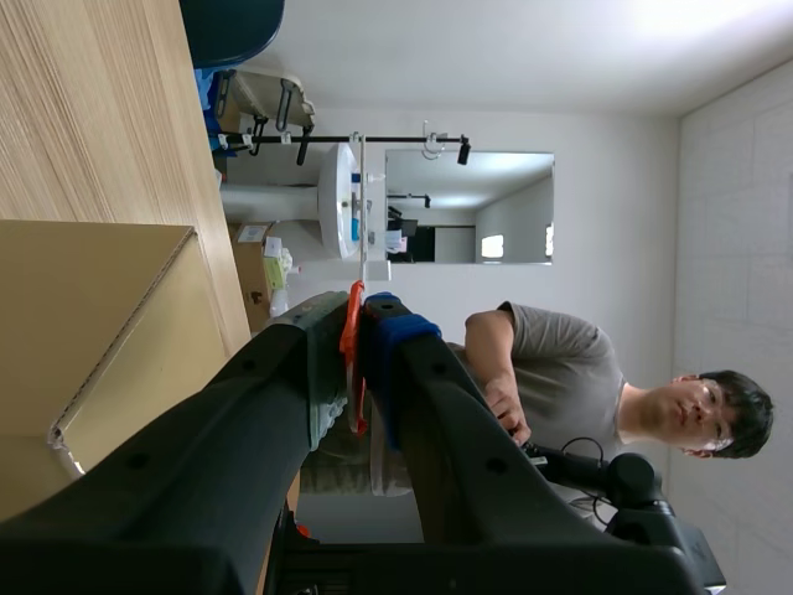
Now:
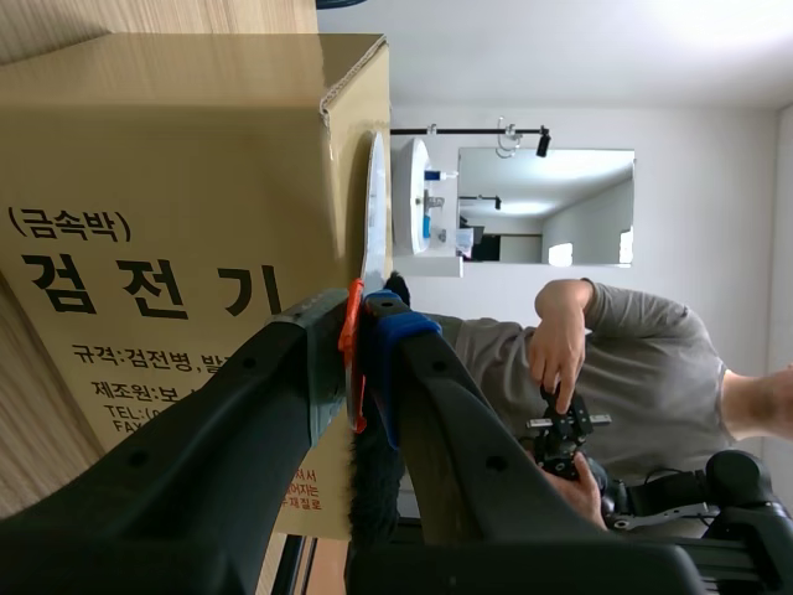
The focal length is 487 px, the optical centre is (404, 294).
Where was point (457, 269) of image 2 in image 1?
[386, 273]
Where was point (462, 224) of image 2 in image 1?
[393, 223]
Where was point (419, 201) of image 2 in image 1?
[346, 204]
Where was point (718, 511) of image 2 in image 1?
[615, 510]
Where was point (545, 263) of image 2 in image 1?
[477, 258]
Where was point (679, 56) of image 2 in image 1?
[590, 67]
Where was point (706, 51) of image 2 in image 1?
[613, 64]
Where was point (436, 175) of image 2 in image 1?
[363, 177]
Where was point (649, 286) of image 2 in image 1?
[570, 283]
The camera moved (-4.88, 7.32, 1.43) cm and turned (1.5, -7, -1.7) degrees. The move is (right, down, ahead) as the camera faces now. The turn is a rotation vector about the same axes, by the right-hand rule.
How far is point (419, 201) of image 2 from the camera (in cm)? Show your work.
Same point in image 1: (346, 204)
Lens distortion: small
With the camera's turn undone = (346, 204) rotated by (-1.5, 7, 1.7) degrees = (408, 217)
Parallax in y = 217 − 201 = 16 px
Pixels from centre = 217 − 294 = -77 px
Depth = (focal length × move down − pixels from centre × move ahead) / parallax = (487 × 7.32 − (-77) × 1.43) / 16 = (3564.84 − (-110.11)) / 16 = 3674.95 / 16 = 229.7 cm
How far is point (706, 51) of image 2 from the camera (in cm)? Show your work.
Same point in image 1: (613, 64)
Lens distortion: small
With the camera's turn undone = (613, 64) rotated by (-1.5, 7, 1.7) degrees = (692, 73)
Parallax in y = 73 − 51 = 22 px
Pixels from centre = 73 − 294 = -221 px
Depth = (focal length × move down − pixels from centre × move ahead) / parallax = (487 × 7.32 − (-221) × 1.43) / 22 = (3564.84 − (-316.03)) / 22 = 3880.87 / 22 = 176.4 cm
